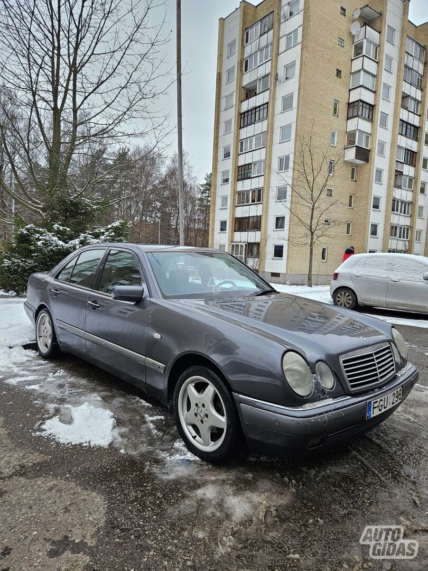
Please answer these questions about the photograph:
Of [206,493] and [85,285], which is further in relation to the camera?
[85,285]

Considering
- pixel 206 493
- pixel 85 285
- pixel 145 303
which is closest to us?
pixel 206 493

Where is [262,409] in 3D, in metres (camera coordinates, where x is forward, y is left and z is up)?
(2.17, -0.28, -0.72)

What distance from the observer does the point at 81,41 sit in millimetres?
10641

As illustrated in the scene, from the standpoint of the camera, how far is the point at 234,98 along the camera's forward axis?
29.6m

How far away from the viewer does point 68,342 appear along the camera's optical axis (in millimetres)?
4176

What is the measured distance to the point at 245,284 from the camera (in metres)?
3.81

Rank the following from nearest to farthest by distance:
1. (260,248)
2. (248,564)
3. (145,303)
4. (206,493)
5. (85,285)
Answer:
(248,564) < (206,493) < (145,303) < (85,285) < (260,248)

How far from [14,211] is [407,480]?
14273 mm

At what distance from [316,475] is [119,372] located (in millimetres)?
1846

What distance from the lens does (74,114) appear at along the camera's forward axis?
1116 cm

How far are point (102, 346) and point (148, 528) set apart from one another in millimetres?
1918

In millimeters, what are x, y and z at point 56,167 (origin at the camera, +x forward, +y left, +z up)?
(10805, 4581, 3414)

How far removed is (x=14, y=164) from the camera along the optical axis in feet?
34.8

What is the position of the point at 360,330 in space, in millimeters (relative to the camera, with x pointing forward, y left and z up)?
(2775, -1094, -337)

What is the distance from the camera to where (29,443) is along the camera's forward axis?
8.91 feet

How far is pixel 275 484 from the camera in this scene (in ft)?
7.61

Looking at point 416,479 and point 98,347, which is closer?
point 416,479

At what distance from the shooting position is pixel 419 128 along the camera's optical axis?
100ft

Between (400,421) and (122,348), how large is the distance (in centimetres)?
253

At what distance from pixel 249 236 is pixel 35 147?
749 inches

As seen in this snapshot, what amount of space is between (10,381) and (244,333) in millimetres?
2878

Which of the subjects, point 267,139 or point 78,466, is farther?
point 267,139
